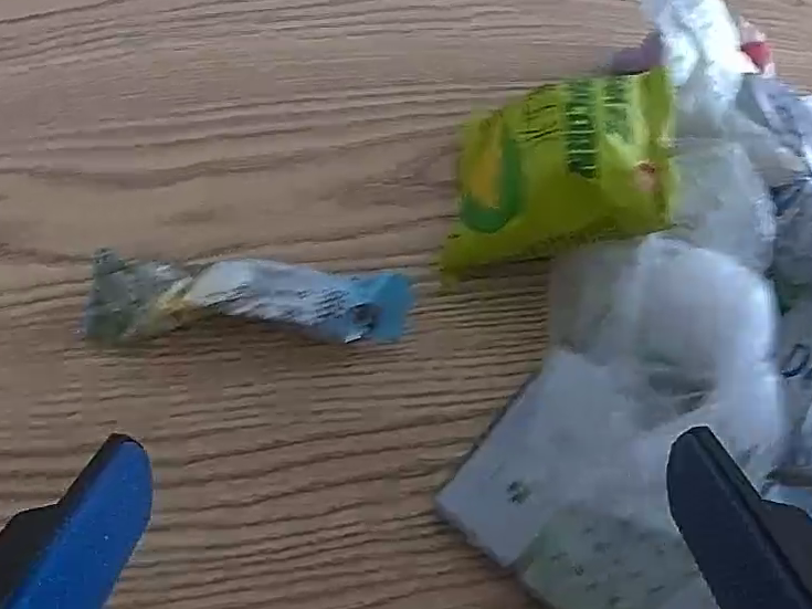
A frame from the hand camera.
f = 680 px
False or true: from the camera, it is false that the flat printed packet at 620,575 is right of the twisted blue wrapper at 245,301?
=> false
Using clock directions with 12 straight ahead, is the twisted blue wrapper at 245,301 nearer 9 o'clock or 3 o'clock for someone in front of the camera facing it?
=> 3 o'clock
